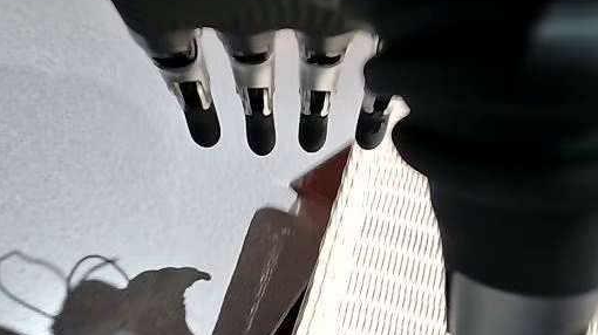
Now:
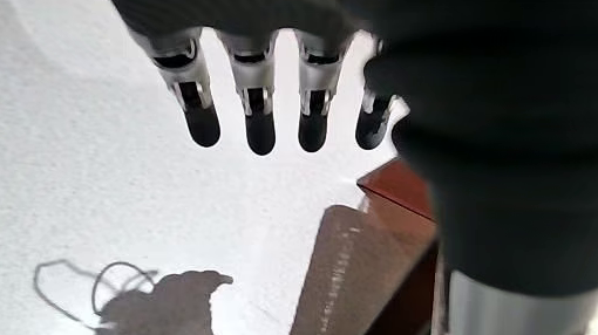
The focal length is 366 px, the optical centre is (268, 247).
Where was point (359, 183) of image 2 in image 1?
[292, 185]
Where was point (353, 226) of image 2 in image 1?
[284, 228]
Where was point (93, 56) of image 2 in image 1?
[11, 44]
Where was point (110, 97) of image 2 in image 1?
[28, 88]
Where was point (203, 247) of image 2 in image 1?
[124, 247]
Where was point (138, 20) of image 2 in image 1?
on the gripper
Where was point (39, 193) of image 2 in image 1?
out of view
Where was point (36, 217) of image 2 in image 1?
out of view
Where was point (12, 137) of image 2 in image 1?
out of view
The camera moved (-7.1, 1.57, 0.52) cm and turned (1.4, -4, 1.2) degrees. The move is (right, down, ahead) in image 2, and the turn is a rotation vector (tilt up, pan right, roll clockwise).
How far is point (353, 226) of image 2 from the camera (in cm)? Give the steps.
In image 1: (284, 228)
Lens distortion: small
Without the rotation = (284, 228) rotated by (-1.4, 4, -1.2) degrees = (309, 236)
Disparity in x = 309 − 353 = -44 px
Pixels from centre = 309 − 268 = 41 px
Depth = (focal length × move right − pixels from centre × move ahead) ÷ disparity = (366 × (-7.1) − 41 × 0.52) ÷ (-44) = (-2598.6 − 21.32) ÷ (-44) = -2619.92 ÷ (-44) = 59.5 cm
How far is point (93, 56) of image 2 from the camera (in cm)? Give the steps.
In image 1: (11, 44)
Lens distortion: small
Without the rotation = (11, 44) rotated by (-1.4, 4, -1.2) degrees = (47, 69)
Disparity in x = 47 − 93 = -46 px
Pixels from centre = 47 − 268 = -221 px
Depth = (focal length × move right − pixels from centre × move ahead) ÷ disparity = (366 × (-7.1) − (-221) × 0.52) ÷ (-46) = (-2598.6 − (-114.92)) ÷ (-46) = -2483.68 ÷ (-46) = 54.0 cm
